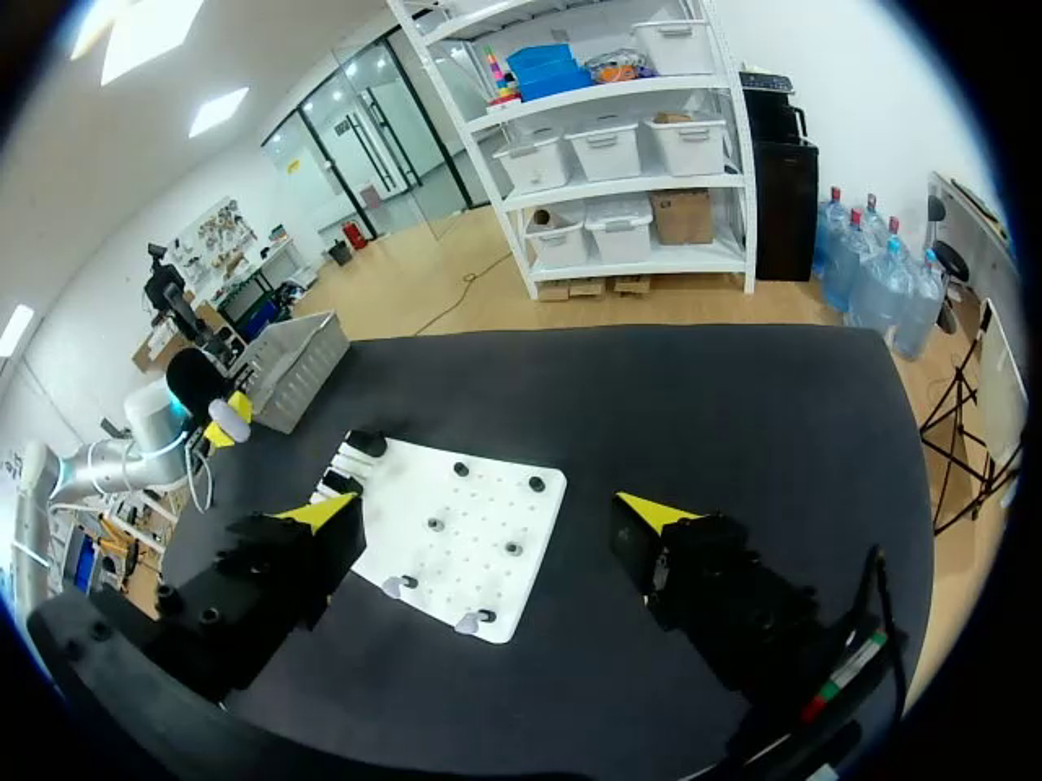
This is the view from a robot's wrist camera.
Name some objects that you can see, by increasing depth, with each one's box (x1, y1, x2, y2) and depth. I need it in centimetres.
1. white pegboard: [331, 439, 567, 644], 27.8 cm
2. gray plastic crate: [233, 312, 350, 434], 44.9 cm
3. white storage bin: [645, 112, 725, 176], 89.6 cm
4. white storage bin: [565, 116, 641, 182], 108.3 cm
5. white metal shelf: [503, 161, 746, 212], 109.6 cm
6. white storage bin: [493, 129, 570, 194], 124.1 cm
7. white metal shelf: [531, 231, 746, 281], 129.1 cm
8. cardboard box: [651, 189, 715, 246], 130.8 cm
9. white storage bin: [584, 194, 653, 265], 133.9 cm
10. white storage bin: [526, 205, 589, 268], 152.9 cm

